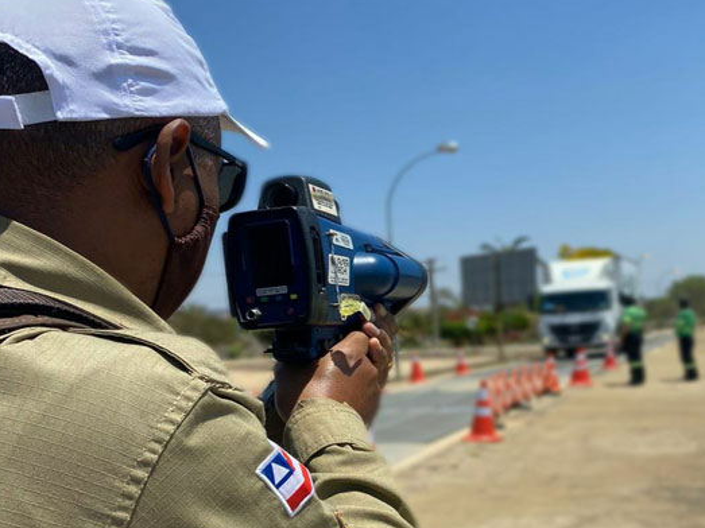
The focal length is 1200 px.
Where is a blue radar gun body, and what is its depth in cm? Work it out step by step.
Position in the image: (309, 271)
Edge pixels: (225, 239), (406, 306)
Size in pixels = sqrt((406 - 225)**2 + (306 - 239)**2) = 193 px
True size ~ 18.7 cm
Depth = focal length * true size / size in pixels = 1200 * 18.7 / 193 = 116.3 cm
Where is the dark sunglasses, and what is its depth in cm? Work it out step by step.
Position in the image: (224, 174)
Edge pixels: (119, 136), (244, 185)
Size in pixels = sqrt((244 - 119)**2 + (185 - 136)**2) = 134 px
True size ~ 12.8 cm
Depth = focal length * true size / size in pixels = 1200 * 12.8 / 134 = 114.6 cm
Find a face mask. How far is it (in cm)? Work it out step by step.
Position in the image: (184, 253)
Edge pixels: (166, 318), (192, 154)
Size in pixels = sqrt((192 - 166)**2 + (318 - 154)**2) = 166 px
True size ~ 15.4 cm
Depth = focal length * true size / size in pixels = 1200 * 15.4 / 166 = 111.3 cm
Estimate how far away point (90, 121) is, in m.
1.067
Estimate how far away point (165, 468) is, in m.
0.999
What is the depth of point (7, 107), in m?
1.057
